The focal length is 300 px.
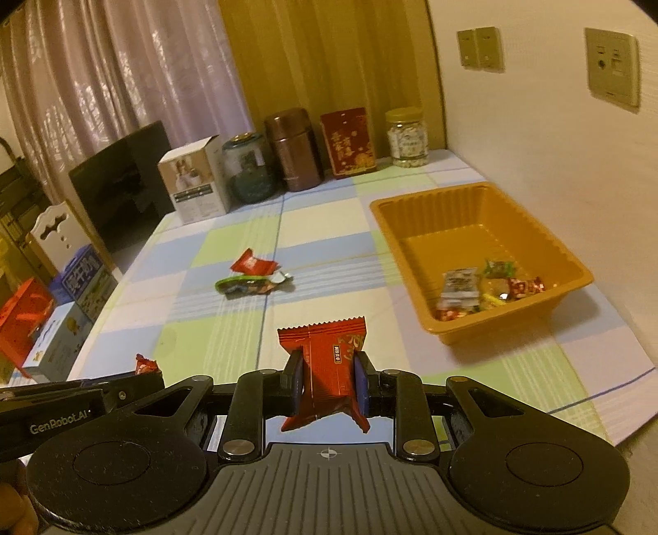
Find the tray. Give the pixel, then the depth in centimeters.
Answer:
[411,214], 45.8 centimeters

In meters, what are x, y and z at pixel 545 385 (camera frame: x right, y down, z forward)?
(0.219, 0.100, 0.240)

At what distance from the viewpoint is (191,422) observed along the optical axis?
66 millimetres

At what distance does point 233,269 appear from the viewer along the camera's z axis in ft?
1.622

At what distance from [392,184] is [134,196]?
812mm

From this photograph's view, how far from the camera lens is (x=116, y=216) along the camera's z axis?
88.9 centimetres

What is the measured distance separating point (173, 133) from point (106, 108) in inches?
19.11

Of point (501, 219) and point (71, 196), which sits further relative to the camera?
point (71, 196)

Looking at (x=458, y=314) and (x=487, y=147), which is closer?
(x=458, y=314)

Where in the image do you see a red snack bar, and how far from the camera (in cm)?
(325,362), 13.5 cm

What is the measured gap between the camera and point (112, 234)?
0.933 metres

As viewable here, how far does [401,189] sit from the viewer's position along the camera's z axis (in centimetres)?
61.9

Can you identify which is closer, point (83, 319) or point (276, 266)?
point (276, 266)

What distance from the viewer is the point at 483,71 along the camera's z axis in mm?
440

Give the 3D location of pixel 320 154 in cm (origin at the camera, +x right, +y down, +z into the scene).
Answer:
(-1.6, -33.2, 73.6)

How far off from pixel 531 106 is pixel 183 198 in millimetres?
765

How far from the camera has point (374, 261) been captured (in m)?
0.456

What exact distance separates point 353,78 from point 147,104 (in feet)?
4.357

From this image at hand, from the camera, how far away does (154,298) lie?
51.3 cm
